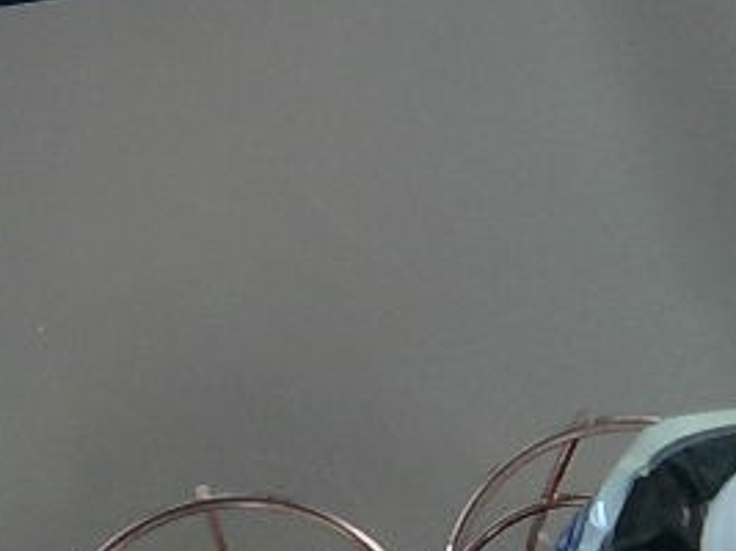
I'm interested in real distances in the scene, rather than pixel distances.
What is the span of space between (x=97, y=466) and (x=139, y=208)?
94mm

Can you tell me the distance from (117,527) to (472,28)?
0.717 ft

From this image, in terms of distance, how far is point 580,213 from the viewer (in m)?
0.442

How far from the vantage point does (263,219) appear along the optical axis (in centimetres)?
43.9

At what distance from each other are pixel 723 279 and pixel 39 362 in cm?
22.6

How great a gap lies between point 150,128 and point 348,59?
0.075 metres

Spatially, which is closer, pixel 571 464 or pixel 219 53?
pixel 571 464

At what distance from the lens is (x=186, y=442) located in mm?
403

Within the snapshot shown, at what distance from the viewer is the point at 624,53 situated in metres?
0.470

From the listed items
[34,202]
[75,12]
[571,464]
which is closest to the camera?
[571,464]

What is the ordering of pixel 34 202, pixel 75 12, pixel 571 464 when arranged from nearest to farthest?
pixel 571 464
pixel 34 202
pixel 75 12

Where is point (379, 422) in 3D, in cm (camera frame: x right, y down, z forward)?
(0.4, 4.7, 40.7)

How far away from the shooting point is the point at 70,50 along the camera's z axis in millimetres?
468

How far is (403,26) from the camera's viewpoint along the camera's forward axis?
1.558 ft

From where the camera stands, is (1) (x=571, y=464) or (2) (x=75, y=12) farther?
(2) (x=75, y=12)

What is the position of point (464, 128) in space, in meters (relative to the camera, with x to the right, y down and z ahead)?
(0.033, -0.051, 0.456)

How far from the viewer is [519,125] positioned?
1.500 feet

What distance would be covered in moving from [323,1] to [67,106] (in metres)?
0.100

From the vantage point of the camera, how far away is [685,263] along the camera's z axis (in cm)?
43.4

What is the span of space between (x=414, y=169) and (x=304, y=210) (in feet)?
0.134

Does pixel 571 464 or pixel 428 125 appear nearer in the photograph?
pixel 571 464

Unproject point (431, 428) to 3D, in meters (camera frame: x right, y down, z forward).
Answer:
(0.020, 0.049, 0.407)

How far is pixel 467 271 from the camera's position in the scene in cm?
43.2
